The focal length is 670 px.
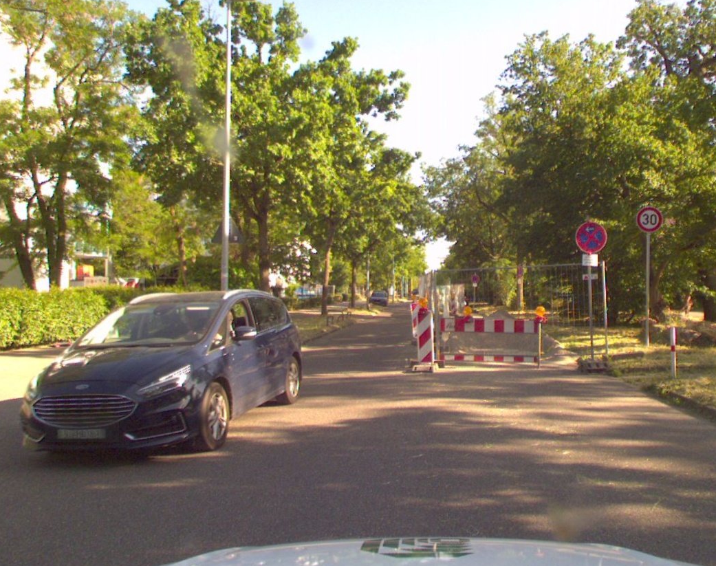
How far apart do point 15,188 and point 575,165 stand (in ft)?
68.9

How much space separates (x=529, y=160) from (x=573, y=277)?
4.94m

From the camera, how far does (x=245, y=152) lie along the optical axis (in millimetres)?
20340

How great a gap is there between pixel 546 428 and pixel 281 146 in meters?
14.0

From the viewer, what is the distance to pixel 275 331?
9054 mm

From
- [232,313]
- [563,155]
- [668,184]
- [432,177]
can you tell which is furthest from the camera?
[432,177]

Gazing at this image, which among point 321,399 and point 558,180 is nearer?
point 321,399

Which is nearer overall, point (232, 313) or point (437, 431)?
point (437, 431)

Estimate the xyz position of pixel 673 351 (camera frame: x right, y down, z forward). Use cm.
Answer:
(640, 138, 1305)

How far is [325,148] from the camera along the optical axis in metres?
20.4

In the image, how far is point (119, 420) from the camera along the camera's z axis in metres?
6.70

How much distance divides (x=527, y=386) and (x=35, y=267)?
27.3m

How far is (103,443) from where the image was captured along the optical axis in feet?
23.4

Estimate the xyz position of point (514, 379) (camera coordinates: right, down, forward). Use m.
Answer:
(2.71, 1.65, 11.25)

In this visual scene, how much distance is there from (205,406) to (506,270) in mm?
45151

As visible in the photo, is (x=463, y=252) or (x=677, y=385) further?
(x=463, y=252)

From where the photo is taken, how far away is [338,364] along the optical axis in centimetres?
1480

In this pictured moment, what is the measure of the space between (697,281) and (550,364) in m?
14.9

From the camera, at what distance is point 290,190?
2226cm

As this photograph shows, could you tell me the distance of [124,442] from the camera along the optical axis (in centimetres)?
712

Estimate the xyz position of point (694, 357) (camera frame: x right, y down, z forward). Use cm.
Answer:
(663, 144, 1262)

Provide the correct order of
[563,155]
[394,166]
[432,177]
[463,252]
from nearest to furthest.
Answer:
[563,155] < [394,166] < [432,177] < [463,252]

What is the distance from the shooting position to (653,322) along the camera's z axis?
17491mm
